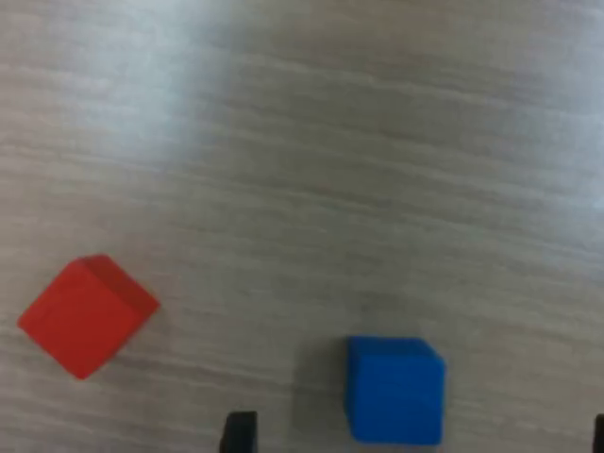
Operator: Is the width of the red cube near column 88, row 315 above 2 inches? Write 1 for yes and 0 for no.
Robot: 0
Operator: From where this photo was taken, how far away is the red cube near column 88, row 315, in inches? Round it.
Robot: 7 inches
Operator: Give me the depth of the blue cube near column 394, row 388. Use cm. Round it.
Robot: 17 centimeters
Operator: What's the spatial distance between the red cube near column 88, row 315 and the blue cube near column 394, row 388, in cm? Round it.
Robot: 9 centimeters
